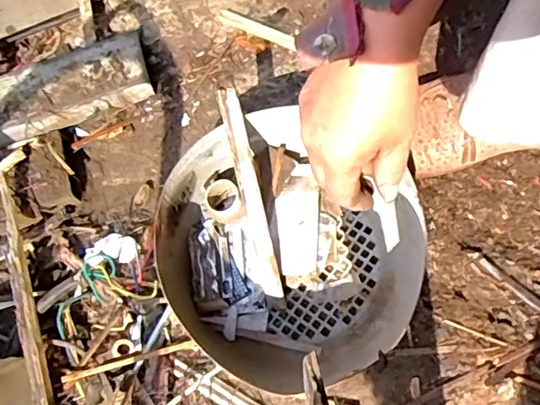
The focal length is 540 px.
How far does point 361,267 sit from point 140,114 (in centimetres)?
29.1

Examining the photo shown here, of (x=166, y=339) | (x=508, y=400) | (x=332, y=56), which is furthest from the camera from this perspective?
(x=166, y=339)

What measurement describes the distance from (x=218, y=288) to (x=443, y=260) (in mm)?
211

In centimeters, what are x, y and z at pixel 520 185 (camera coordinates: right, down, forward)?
(23.7, -1.6, 51.2)

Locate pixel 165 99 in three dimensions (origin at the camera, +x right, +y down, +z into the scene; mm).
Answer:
(-114, -113, 592)

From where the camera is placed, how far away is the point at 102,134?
607mm

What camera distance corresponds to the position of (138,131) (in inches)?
23.40

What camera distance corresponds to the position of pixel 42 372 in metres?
0.53

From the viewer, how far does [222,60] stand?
1.925 feet

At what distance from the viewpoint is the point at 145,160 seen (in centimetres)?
58.6

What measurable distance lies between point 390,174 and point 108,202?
34.4 centimetres

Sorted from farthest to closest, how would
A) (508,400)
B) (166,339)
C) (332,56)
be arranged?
(166,339) → (508,400) → (332,56)

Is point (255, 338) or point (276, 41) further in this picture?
point (276, 41)

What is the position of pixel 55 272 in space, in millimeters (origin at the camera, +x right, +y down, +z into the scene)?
(-228, 74, 576)

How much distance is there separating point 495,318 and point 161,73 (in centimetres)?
42.2

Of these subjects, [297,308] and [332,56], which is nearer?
[332,56]

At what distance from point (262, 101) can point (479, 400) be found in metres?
0.35

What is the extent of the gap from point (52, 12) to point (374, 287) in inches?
18.94

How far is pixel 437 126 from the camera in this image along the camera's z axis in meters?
0.49

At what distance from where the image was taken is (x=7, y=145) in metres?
0.59

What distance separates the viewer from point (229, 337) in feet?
1.60

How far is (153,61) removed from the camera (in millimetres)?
607
